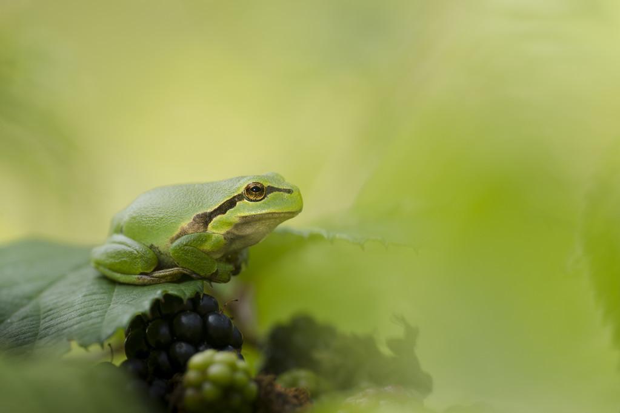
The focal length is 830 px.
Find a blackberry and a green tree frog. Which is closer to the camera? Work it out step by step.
Blackberry: pixel (176, 341), depth ≈ 13.3 cm
Green tree frog: pixel (194, 228), depth ≈ 15.9 cm
Depths: 13.3 < 15.9
Answer: blackberry
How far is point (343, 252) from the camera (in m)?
0.190
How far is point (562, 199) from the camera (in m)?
0.134
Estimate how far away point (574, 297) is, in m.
0.130
